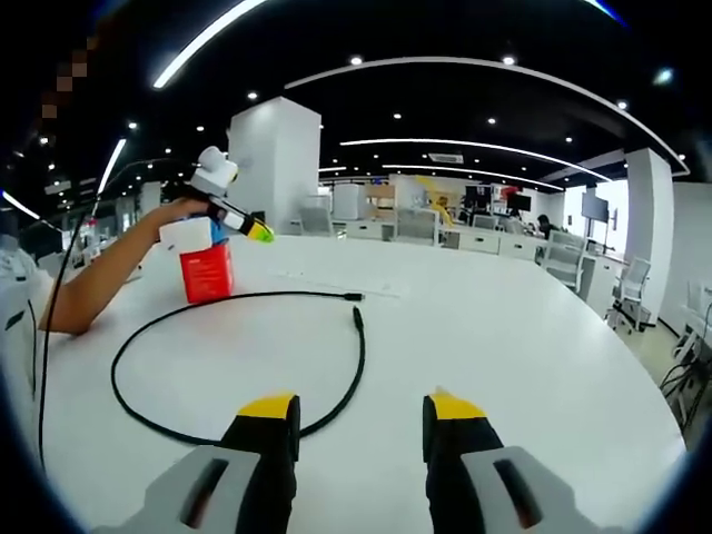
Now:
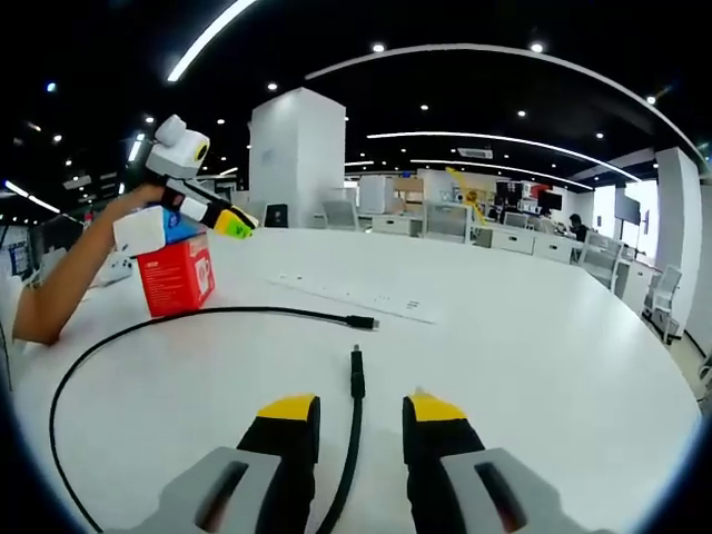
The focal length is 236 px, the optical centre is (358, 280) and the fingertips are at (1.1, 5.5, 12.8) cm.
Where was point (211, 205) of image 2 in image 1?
[246, 218]
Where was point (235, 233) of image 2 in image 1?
[262, 239]
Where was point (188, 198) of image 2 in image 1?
[230, 212]
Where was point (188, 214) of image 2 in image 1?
[229, 224]
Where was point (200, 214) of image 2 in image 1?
[238, 224]
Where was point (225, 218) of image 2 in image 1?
[257, 228]
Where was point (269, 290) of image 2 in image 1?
[282, 281]
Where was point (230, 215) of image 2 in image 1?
[258, 225]
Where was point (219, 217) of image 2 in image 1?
[253, 227]
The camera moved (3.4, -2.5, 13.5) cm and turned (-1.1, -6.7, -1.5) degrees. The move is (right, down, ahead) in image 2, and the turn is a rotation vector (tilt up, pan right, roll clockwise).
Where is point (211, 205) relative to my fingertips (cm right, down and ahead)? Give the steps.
In image 1: (246, 218)
Lens distortion: too large to triangulate
Depth by eye: about 23.0 cm
Right of the camera: about -17.4 cm
Down from the camera: about -9.0 cm
From the fingertips = (right, down, depth) - fingertips = (-17.4, -9.0, 23.0) - (1.1, 5.5, 12.8) = (-18.5, -14.5, 10.2) cm
Would closing now pinch that exact spot? no
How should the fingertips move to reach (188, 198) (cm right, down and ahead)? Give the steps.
In image 1: (230, 212)
Lens distortion: too large to triangulate
Depth by eye: about 20.8 cm
Right of the camera: about -19.6 cm
Down from the camera: about -9.5 cm
From the fingertips = (right, down, depth) - fingertips = (-19.6, -9.5, 20.8) - (1.1, 5.5, 12.8) = (-20.7, -15.0, 8.0) cm
Would closing now pinch that exact spot? no
